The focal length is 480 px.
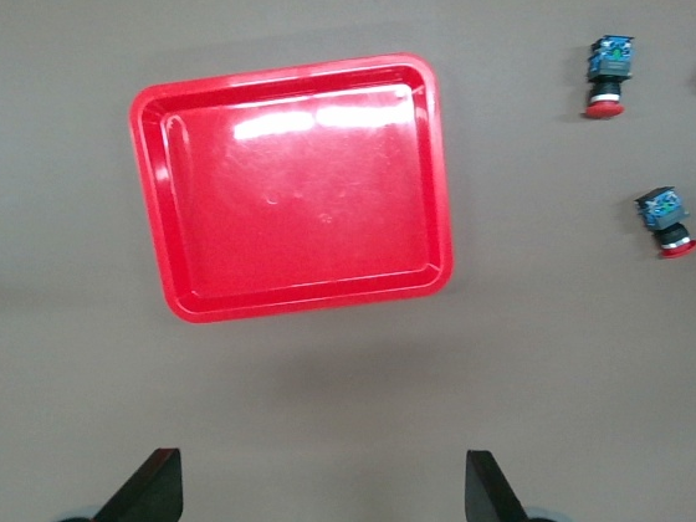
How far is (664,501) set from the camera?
61.9 cm

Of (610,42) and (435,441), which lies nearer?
(610,42)

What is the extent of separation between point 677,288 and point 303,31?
1.751ft

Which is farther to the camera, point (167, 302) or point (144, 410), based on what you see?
point (144, 410)

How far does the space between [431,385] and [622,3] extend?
483mm

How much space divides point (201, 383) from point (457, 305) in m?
0.331

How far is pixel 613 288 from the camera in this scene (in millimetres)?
575

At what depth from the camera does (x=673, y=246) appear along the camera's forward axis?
541 millimetres

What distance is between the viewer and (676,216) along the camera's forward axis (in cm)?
53.5

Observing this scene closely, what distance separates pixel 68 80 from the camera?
542 mm

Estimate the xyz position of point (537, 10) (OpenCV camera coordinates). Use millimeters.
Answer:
(207, -272, 527)

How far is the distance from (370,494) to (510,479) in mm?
184

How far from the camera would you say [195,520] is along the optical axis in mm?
627

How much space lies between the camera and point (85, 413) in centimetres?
60.4

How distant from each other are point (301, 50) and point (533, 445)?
1.827ft

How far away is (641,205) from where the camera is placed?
547 millimetres

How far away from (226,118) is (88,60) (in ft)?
0.530

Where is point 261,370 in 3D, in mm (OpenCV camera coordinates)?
(-107, 137, 593)

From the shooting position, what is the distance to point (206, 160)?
1.821ft

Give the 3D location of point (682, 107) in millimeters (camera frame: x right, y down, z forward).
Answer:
(380, -174, 542)
